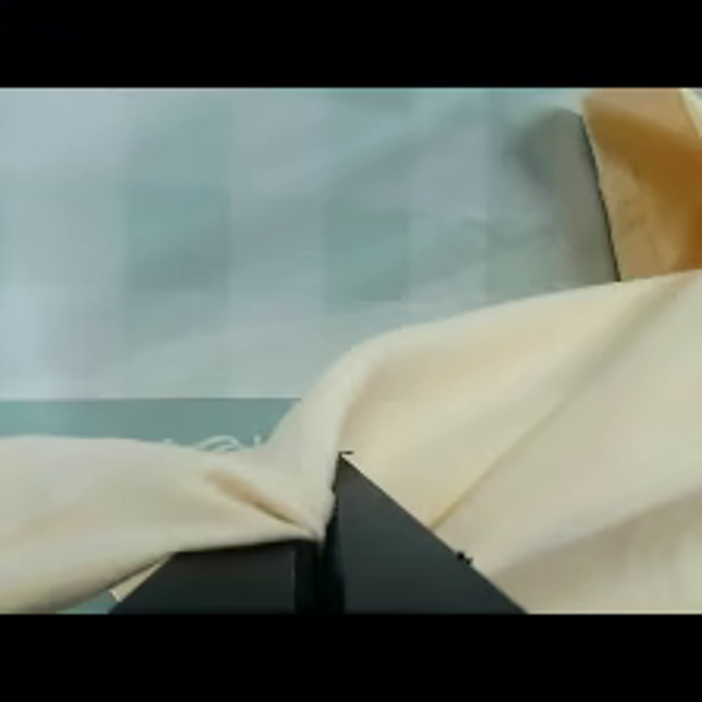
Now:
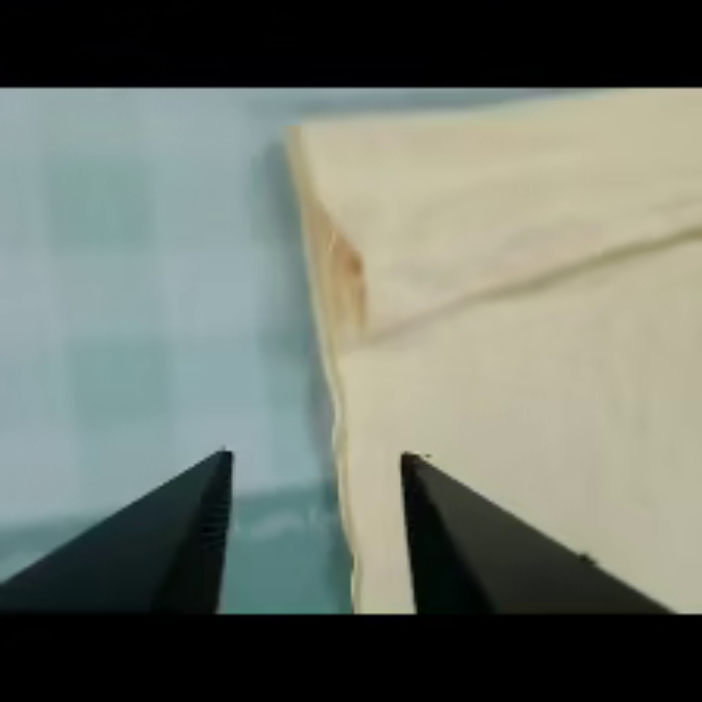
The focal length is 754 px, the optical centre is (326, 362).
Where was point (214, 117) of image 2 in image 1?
out of view
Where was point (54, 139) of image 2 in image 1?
out of view
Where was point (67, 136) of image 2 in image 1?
out of view
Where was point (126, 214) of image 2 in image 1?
out of view
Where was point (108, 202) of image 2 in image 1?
out of view
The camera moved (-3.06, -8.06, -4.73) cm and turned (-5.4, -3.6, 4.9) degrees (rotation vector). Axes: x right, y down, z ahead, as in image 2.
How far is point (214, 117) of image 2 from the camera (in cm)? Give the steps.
Same point in image 1: out of view, so can't triangulate
Depth by eye ≈ 30.4 cm
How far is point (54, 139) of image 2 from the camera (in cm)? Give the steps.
Same point in image 1: out of view, so can't triangulate
Depth by eye ≈ 28.4 cm
